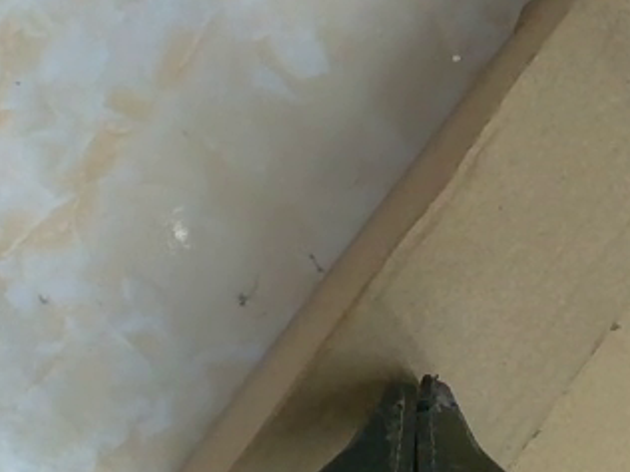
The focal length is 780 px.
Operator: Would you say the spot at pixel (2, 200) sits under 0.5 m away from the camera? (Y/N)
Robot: Y
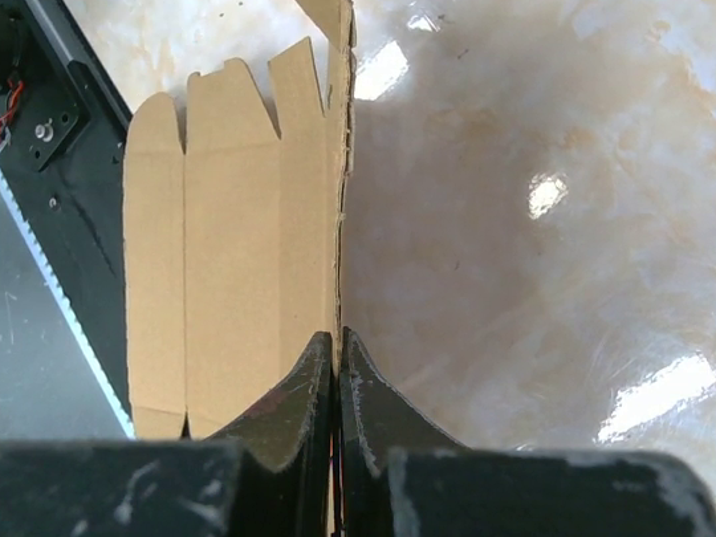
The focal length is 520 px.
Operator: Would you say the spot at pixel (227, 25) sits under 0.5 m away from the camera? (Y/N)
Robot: Y
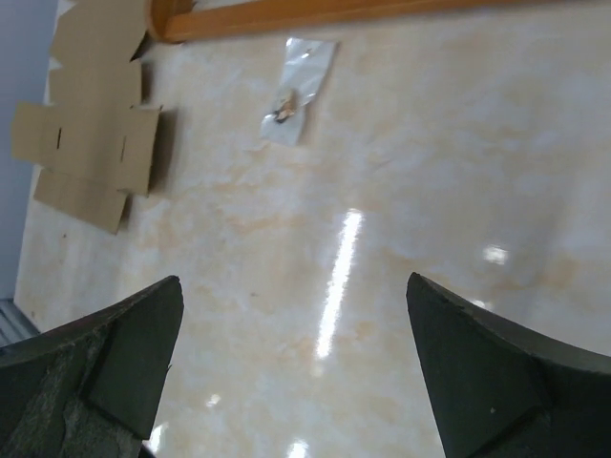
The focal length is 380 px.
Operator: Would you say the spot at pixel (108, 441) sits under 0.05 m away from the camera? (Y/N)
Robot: N
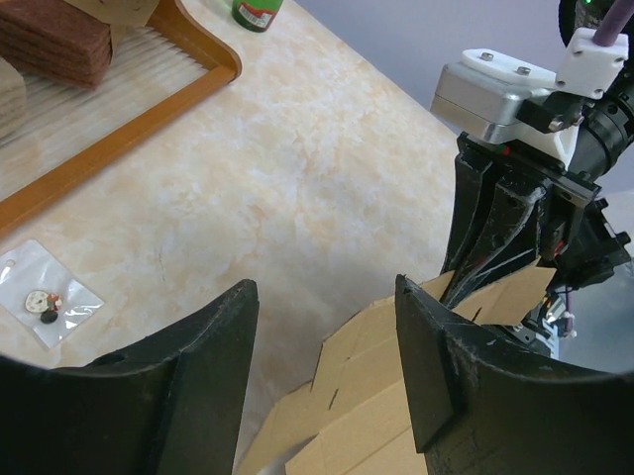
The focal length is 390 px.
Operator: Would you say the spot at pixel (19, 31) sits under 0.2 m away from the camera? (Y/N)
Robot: N
